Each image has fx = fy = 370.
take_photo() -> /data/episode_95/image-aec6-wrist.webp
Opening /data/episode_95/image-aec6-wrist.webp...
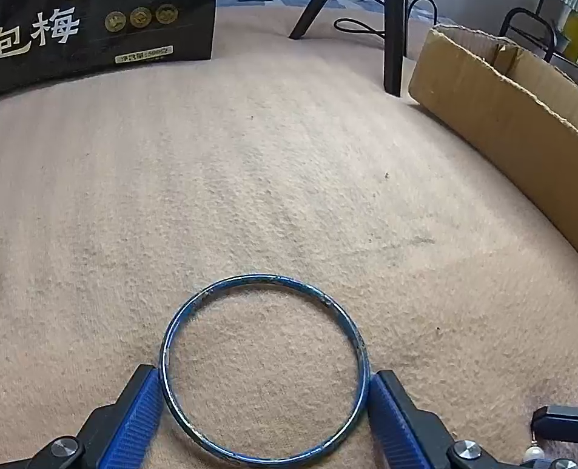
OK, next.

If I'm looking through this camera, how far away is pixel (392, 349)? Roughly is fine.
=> About 5 inches
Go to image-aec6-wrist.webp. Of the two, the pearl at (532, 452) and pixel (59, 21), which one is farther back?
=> Pixel (59, 21)
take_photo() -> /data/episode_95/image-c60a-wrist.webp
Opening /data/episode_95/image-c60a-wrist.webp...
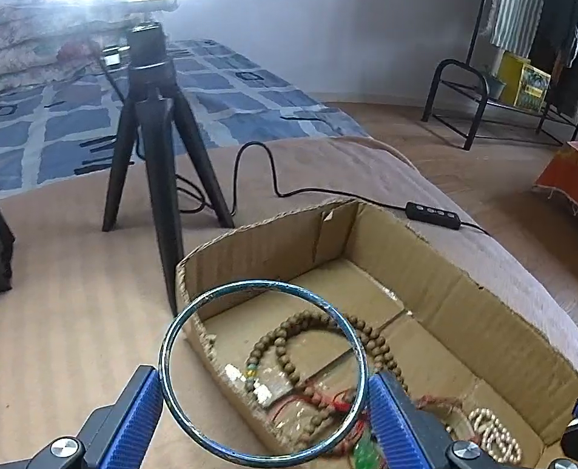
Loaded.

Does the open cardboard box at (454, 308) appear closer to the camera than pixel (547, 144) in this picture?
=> Yes
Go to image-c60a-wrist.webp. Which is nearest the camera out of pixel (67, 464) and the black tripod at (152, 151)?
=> Pixel (67, 464)
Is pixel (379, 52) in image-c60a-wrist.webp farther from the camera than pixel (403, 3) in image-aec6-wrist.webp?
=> Yes
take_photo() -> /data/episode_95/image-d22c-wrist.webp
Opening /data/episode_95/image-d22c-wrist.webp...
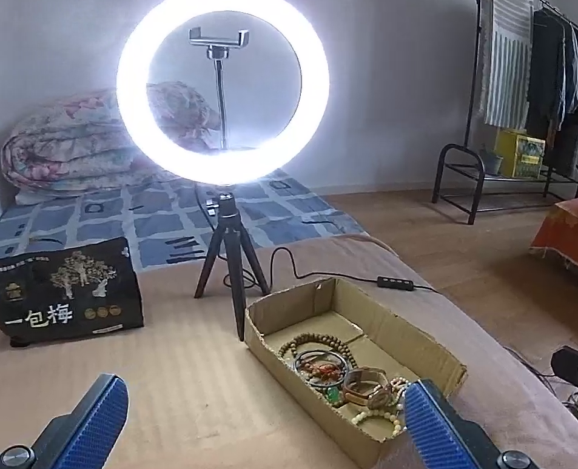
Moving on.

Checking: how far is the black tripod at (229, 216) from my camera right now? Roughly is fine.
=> About 20 inches
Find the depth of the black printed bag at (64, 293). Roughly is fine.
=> About 18 inches
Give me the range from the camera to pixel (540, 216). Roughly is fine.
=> About 83 inches
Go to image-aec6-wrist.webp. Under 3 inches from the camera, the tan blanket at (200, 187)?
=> No
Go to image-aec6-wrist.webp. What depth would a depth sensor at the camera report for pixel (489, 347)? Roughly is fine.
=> About 5 inches
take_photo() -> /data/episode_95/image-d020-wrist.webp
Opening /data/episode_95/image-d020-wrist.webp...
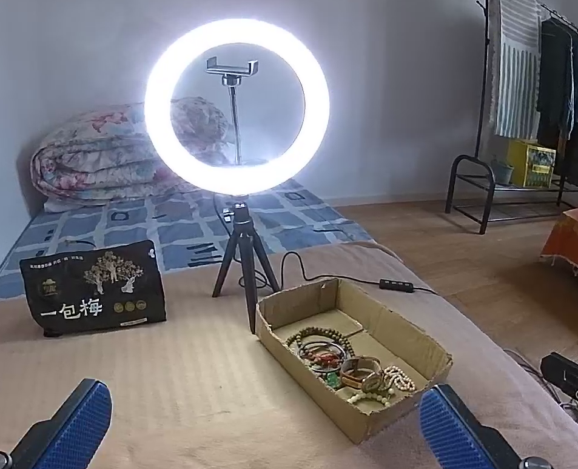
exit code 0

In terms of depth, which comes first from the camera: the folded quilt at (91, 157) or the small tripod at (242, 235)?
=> The small tripod
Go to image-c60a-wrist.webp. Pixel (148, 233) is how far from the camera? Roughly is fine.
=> About 13 inches
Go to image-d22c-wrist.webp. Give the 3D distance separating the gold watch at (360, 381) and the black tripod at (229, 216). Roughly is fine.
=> About 11 inches
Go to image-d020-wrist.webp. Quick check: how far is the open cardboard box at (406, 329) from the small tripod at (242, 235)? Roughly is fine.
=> About 11 inches
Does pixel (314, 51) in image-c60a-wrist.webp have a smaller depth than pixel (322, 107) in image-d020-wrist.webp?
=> No
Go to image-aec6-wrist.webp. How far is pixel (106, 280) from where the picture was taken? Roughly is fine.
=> About 5 inches
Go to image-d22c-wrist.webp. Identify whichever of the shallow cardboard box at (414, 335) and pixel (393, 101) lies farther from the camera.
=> Pixel (393, 101)
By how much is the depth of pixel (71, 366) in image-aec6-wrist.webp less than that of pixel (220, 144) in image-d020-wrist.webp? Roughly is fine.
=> 46 inches
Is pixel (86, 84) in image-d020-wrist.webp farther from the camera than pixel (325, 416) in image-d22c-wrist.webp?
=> Yes
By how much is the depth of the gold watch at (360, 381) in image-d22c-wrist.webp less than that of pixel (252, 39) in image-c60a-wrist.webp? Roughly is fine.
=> 39 inches
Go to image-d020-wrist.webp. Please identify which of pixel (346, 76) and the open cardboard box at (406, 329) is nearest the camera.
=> The open cardboard box at (406, 329)
